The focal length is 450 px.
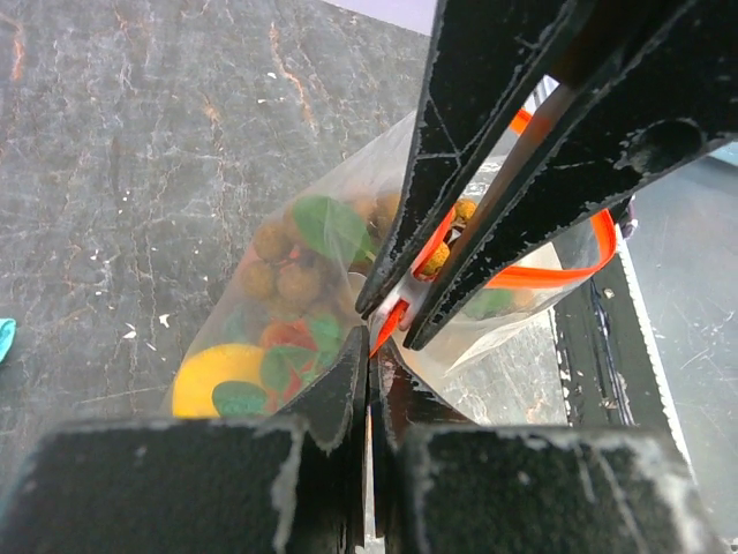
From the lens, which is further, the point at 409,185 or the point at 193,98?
the point at 193,98

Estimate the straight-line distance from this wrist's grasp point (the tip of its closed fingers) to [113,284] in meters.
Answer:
0.275

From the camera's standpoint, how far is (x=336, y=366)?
10.7cm

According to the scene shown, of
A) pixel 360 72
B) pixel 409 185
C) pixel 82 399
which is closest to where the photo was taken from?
pixel 409 185

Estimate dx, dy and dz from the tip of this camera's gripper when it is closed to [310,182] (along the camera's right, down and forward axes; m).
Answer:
(-0.063, -0.112, 0.299)

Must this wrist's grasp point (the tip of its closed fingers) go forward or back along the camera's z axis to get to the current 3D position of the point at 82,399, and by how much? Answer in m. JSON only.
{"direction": "forward", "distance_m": 0.147}

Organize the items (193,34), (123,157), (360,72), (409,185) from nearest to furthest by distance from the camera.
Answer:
1. (409,185)
2. (123,157)
3. (193,34)
4. (360,72)

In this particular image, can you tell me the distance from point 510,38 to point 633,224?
1.927 ft

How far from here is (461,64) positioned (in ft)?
0.217

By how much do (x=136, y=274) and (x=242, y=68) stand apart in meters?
0.278

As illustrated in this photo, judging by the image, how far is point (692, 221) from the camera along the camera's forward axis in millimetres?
612

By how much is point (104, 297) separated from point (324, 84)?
341 mm

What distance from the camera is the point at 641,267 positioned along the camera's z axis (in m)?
0.532

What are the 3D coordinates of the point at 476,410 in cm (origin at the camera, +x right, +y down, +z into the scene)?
(8.5, 11.3, 38.0)

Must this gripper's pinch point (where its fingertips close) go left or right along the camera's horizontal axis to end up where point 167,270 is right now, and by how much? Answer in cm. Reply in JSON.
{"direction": "left", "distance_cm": 16.4}

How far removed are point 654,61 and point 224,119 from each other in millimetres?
462

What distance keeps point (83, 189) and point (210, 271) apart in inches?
5.02

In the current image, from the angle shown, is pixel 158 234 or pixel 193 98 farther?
pixel 193 98

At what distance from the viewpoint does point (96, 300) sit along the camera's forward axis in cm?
33.0

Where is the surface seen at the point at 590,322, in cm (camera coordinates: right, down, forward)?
(22.4, 4.8, 46.6)

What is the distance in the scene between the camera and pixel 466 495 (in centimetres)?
3.0

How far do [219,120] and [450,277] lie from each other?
42.6 cm

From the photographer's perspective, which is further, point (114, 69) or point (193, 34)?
point (193, 34)

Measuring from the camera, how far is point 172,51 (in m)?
0.482

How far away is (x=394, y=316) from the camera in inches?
4.55

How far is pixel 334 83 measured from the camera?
1.758 feet

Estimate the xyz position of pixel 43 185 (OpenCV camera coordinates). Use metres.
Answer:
(-0.271, -0.074, 0.362)
